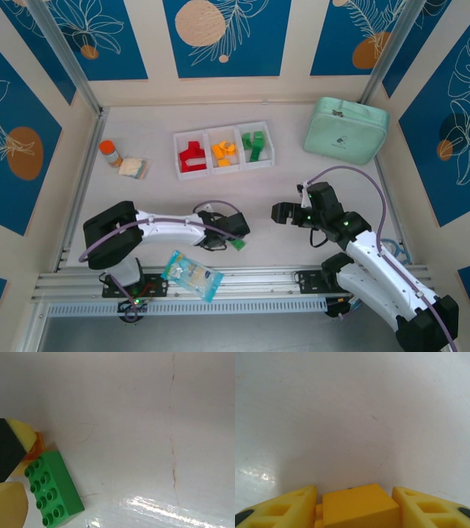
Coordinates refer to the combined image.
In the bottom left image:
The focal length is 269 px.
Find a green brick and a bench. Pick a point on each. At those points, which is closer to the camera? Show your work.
Green brick: pixel (54, 490), depth ≈ 23.5 cm
Bench: pixel (226, 372), depth ≈ 18.8 cm
Comparison: 18.8 < 23.5
Answer: bench
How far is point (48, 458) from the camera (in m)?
0.247
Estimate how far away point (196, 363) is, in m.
0.199
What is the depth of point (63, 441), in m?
0.261
